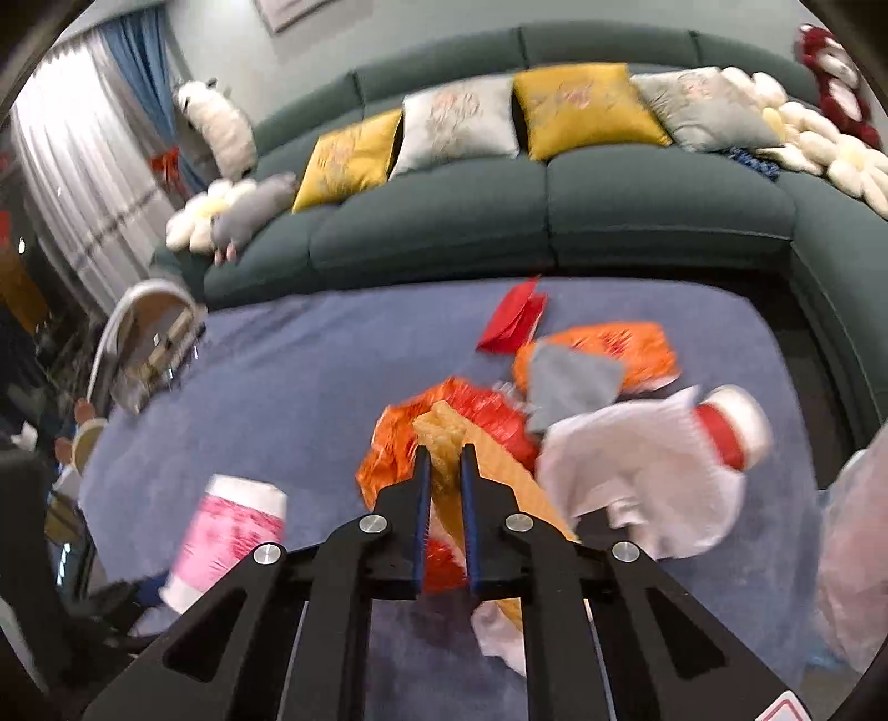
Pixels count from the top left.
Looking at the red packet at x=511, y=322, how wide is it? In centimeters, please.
~5 centimeters
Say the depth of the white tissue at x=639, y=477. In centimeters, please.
~17 centimeters
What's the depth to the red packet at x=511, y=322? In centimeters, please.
~32 centimeters
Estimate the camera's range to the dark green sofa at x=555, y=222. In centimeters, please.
~72 centimeters
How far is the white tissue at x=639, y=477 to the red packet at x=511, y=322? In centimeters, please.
~19 centimeters
